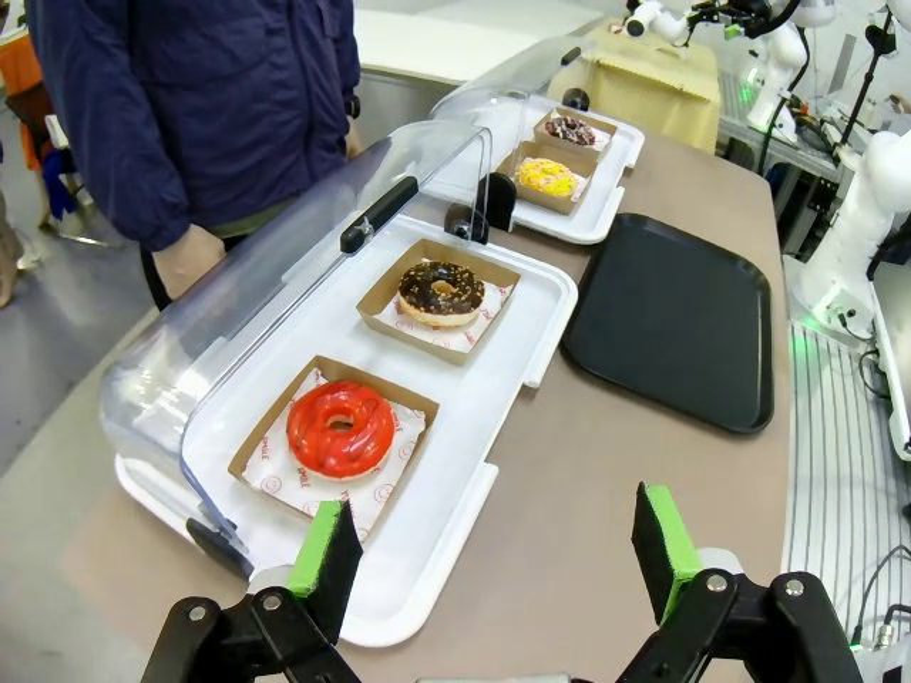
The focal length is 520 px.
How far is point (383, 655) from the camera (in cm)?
33.1
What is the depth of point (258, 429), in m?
0.43
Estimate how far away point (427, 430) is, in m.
0.45
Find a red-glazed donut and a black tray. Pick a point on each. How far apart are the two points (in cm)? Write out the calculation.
Red-glazed donut: at (330, 451), depth ~ 40.5 cm
Black tray: at (669, 323), depth ~ 59.7 cm
Offset across the image ~ 38.2 cm
Depth offset = 59.7 - 40.5 = 19.2 cm
Distance = sqrt(offset across the image**2 + depth offset**2) = sqrt(38.2**2 + 19.2**2) = 42.8 cm
